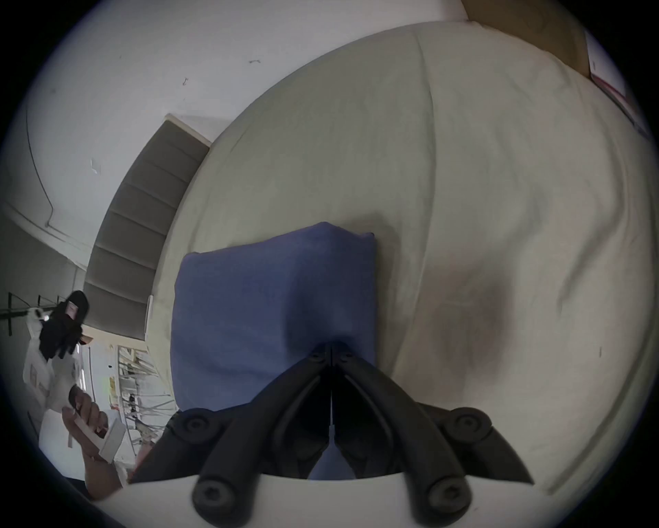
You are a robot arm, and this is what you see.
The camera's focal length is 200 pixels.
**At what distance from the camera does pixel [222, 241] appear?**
Approximately 24.5 cm.

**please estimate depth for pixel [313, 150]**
Approximately 19.4 cm.

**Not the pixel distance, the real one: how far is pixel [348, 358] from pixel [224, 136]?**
Approximately 97.5 cm.

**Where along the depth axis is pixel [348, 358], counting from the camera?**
Approximately 8.5 cm.

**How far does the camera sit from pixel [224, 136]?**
Approximately 67.1 cm.

